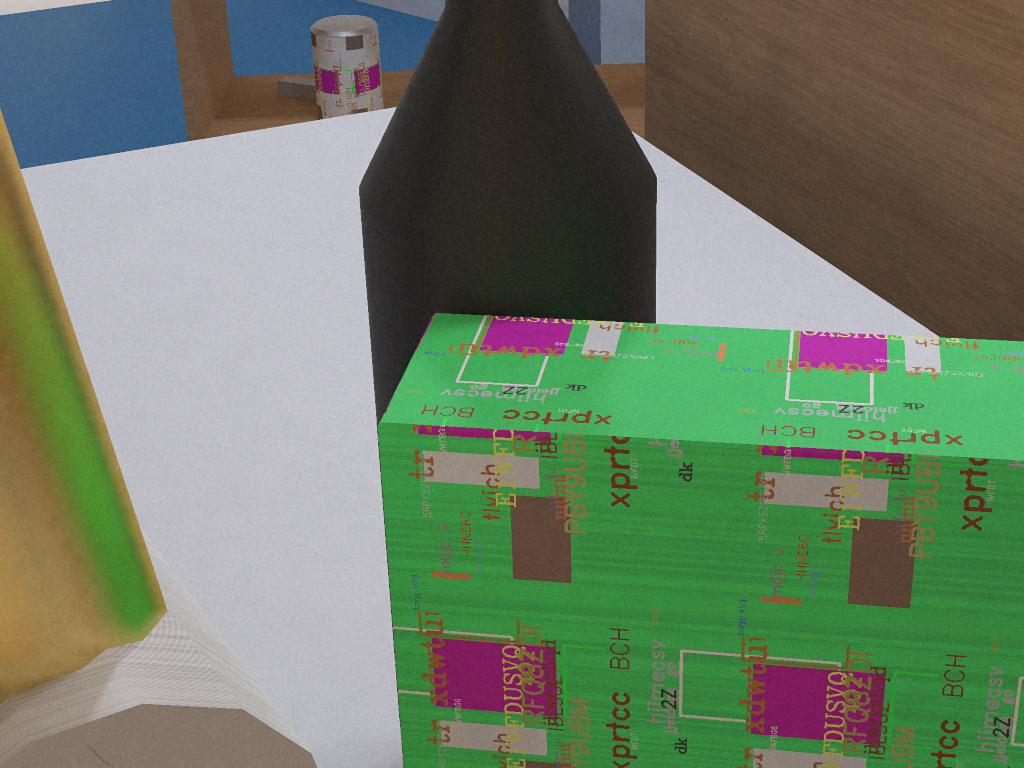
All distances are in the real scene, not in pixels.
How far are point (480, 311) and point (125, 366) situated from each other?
488 millimetres

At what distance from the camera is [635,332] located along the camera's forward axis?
469 mm

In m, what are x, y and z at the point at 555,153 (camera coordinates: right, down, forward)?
(0.012, -0.063, 0.479)

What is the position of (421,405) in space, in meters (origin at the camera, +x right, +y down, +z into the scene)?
(-0.023, 0.005, 0.436)

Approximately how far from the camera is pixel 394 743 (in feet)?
2.13

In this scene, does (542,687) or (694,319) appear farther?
(694,319)

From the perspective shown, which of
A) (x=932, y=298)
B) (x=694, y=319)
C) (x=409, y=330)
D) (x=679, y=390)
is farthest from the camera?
(x=932, y=298)

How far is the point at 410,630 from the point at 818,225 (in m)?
0.79

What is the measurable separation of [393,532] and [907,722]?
0.455 feet

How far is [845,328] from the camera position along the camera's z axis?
0.95m

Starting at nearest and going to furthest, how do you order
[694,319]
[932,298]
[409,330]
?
[409,330], [694,319], [932,298]

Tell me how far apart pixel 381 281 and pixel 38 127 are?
3.37 metres

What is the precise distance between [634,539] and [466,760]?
0.287 feet

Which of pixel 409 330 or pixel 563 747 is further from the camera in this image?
pixel 409 330

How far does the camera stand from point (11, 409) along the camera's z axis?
300 millimetres

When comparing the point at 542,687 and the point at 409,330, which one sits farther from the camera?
the point at 409,330

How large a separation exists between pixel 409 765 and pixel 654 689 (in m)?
0.07

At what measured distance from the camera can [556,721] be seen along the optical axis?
46.2 centimetres

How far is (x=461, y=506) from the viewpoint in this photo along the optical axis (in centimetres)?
43.6

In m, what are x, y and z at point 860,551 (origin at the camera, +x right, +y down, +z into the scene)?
(0.084, 0.040, 0.421)

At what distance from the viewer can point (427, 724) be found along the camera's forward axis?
1.543ft

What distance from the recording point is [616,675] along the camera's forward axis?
0.45 meters

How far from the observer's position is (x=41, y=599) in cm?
31.4
